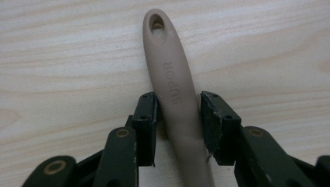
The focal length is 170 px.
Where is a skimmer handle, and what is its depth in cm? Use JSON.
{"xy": [175, 90], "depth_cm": 8.6}
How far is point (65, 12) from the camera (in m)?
0.109
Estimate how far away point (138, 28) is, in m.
0.110
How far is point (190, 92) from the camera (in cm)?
8.8
